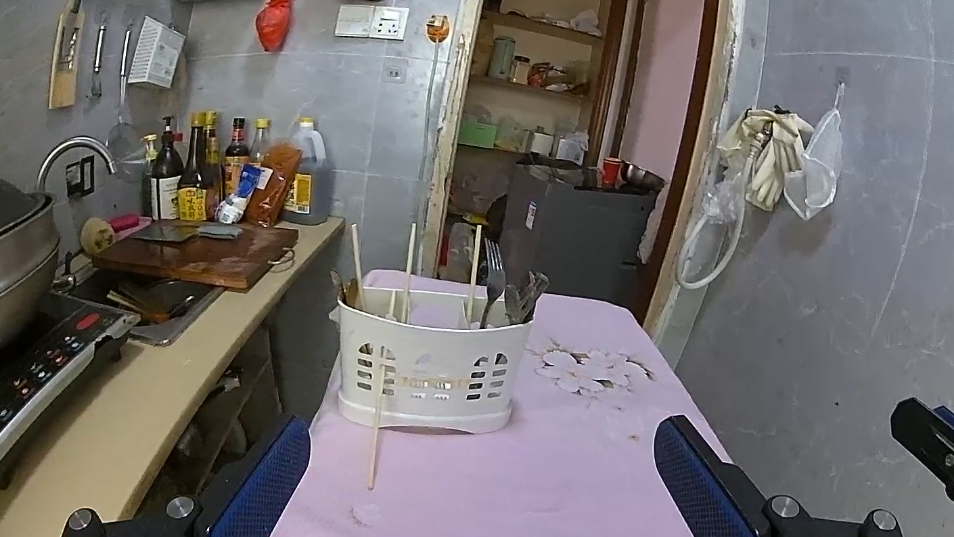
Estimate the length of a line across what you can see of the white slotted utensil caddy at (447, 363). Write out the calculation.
Physical size ≈ 17.5 cm
Edges: (340, 353), (517, 371)
Size in the image = √((517 - 340)² + (371 - 353)²) = 178 px
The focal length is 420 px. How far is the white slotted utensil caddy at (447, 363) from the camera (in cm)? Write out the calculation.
Depth = focal length × physical size / size in the image = 420 × 17.5 / 178 = 41.3 cm
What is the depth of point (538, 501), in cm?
34.5
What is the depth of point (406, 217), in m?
1.03
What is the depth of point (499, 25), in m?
1.96
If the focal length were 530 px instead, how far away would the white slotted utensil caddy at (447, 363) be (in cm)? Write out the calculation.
Depth = focal length × physical size / size in the image = 530 × 17.5 / 178 = 52.1 cm
